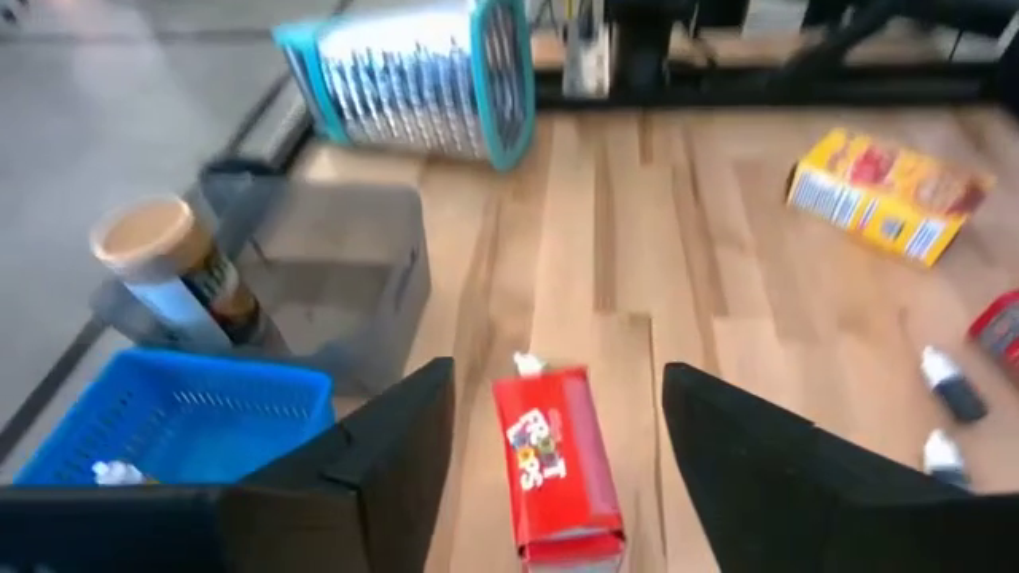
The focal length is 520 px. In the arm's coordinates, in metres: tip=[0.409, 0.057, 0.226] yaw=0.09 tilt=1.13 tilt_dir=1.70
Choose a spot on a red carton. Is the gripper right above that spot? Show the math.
Red carton: pixel (567, 518)
Going straight down, the gripper lands at: (567, 537)
Gap right in the picture ≈ 0.001 m
Gap up in the picture ≈ 0.007 m
Picture right, in the arm's axes = (cos(yaw), sin(yaw)) = (cos(0.09), sin(0.09)) = (0.996, 0.090)
Picture up, in the arm's axes = (-sin(yaw), cos(yaw)) = (-0.090, 0.996)
Move = gap right * picture right + gap up * picture up = 0.001 * (0.996, 0.090) + 0.007 * (-0.090, 0.996) = (0.000, 0.007) m
Target = tip + move = (0.409, 0.057) + (0.000, 0.007) = (0.409, 0.064) m
Length of the move = sqrt(0.000^2 + 0.007^2) = 0.007 m
Lined up (within 0.02 m)? 0.007 < 0.02, so yes
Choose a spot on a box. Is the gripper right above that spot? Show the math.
Box: pixel (889, 193)
Going straight down, the gripper lands at: (567, 537)
Gap right in the picture ≈ 0.264 m
Gap up in the picture ≈ 0.265 m
Picture right, in the arm's axes = (cos(yaw), sin(yaw)) = (cos(0.09), sin(0.09)) = (0.996, 0.090)
Picture up, in the arm's axes = (-sin(yaw), cos(yaw)) = (-0.090, 0.996)
Move = gap right * picture right + gap up * picture up = 0.264 * (0.996, 0.090) + 0.265 * (-0.090, 0.996) = (0.239, 0.288) m
Target = tip + move = (0.409, 0.057) + (0.239, 0.288) = (0.648, 0.345) m
Length of the move = sqrt(0.239^2 + 0.288^2) = 0.374 m
Lined up (within 0.02 m)? 0.374 >= 0.02, so no
